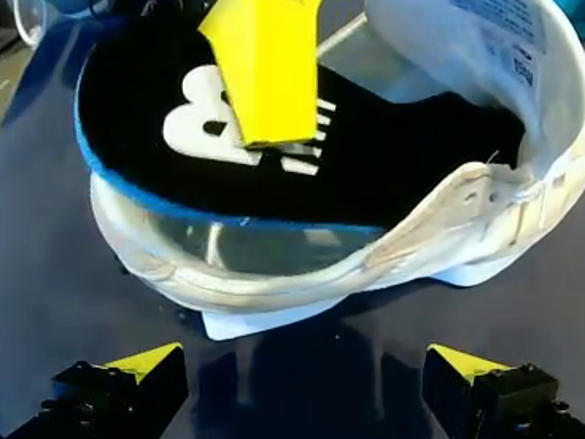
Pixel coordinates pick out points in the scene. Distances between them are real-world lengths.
dist point column 161, row 48 to point column 331, row 376 - 175 mm
point column 492, row 412 depth - 59 mm
point column 132, row 291 depth value - 196 mm
nearer item, point column 161, row 48 vs point column 132, row 345 - point column 161, row 48
d(point column 425, row 310, point column 132, row 291) - 183 mm
spatial distance point column 388, row 401 to point column 492, row 412 - 122 mm
point column 388, row 401 camera depth - 165 mm
point column 331, row 376 depth value - 173 mm
